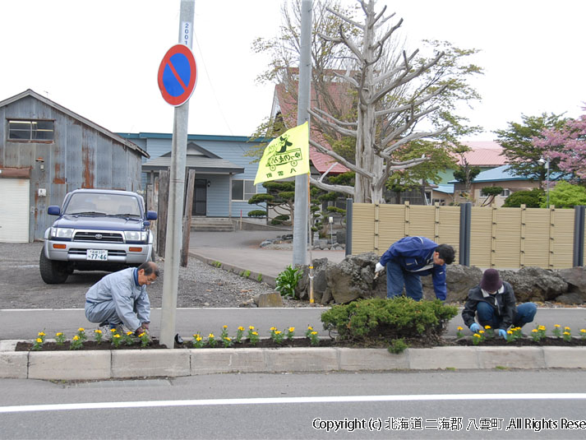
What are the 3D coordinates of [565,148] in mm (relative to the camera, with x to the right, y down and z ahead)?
(15874, -4173, 30965)

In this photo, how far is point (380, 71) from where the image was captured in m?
26.1

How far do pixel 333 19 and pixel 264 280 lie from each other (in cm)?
1817

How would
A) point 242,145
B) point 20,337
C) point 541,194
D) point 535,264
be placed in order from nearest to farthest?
point 20,337 < point 535,264 < point 541,194 < point 242,145

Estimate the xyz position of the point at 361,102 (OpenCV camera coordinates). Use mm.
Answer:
(1833, -3156, 14339)

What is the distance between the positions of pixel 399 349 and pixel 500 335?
4.86 ft

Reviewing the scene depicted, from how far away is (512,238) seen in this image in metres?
13.5

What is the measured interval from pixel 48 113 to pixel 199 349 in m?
18.9

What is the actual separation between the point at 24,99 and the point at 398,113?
52.9ft

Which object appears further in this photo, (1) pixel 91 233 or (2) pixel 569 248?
(2) pixel 569 248

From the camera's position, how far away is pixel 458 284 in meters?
10.1

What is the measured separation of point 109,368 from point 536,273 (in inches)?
316

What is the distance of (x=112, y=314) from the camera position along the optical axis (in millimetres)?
6187

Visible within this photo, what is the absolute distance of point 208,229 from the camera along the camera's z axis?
3151 centimetres

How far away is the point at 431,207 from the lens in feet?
42.7

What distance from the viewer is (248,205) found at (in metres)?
35.7

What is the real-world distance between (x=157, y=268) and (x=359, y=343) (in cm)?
240

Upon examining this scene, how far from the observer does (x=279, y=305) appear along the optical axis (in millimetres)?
9419

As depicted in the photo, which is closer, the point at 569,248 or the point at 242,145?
the point at 569,248

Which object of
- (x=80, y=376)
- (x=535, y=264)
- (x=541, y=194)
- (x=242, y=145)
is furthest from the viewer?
(x=242, y=145)

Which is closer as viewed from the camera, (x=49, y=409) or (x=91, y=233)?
(x=49, y=409)

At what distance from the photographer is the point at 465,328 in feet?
24.7

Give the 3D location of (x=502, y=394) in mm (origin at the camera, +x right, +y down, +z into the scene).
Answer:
(1991, 1655, 5050)
